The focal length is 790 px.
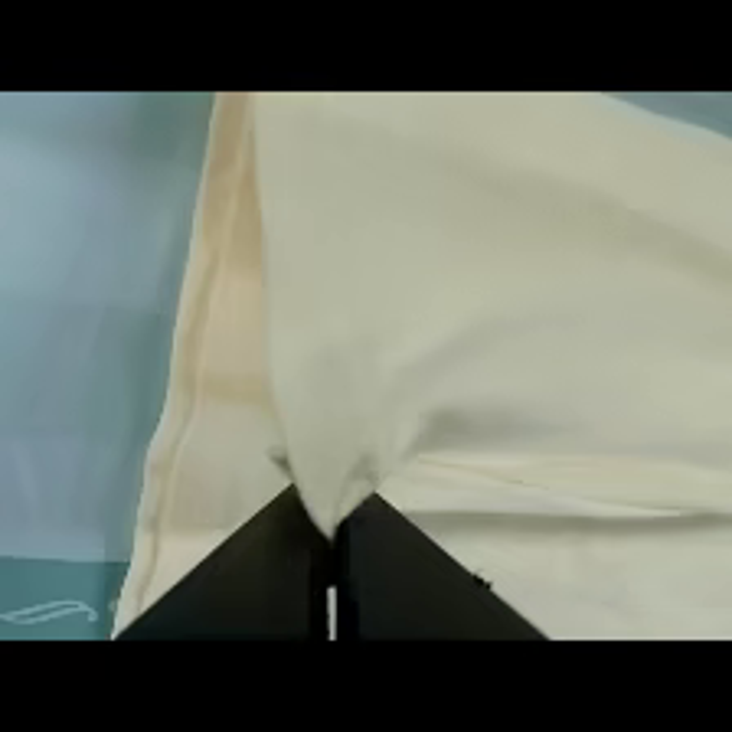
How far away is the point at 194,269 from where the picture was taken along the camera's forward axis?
0.21 m

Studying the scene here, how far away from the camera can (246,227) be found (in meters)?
0.21

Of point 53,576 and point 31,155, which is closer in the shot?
point 31,155

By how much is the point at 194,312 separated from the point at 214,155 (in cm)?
4.2

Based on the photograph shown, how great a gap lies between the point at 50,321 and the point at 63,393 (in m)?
0.02

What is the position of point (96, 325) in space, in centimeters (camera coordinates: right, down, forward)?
(-6.4, -1.4, 20.5)

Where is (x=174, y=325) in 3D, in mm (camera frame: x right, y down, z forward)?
(-45, -15, 212)

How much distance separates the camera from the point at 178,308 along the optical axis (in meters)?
0.21

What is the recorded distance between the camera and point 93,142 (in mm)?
188

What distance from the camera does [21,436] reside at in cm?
21.1

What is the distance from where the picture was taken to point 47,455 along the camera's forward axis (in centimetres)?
21.5

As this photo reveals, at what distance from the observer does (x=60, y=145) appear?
7.31 inches

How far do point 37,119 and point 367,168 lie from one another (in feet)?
0.27

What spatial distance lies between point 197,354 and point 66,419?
0.129ft

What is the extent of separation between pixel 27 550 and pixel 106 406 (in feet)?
0.16

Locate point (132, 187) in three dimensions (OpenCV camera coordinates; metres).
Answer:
(-0.052, -0.047, 0.195)

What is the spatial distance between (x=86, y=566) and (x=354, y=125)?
148 millimetres

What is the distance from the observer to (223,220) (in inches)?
8.06

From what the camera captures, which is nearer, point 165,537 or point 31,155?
point 31,155

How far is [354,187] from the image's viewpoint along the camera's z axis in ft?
0.69
